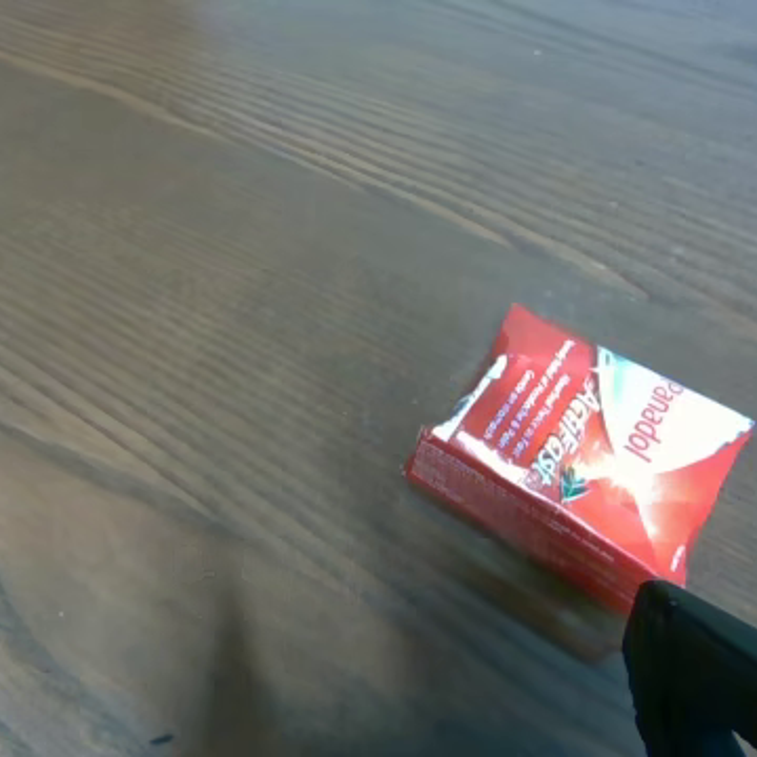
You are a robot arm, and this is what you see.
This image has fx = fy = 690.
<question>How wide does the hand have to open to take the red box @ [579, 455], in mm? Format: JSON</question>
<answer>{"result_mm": 76}</answer>
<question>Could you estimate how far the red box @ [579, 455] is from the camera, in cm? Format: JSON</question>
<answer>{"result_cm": 20}</answer>
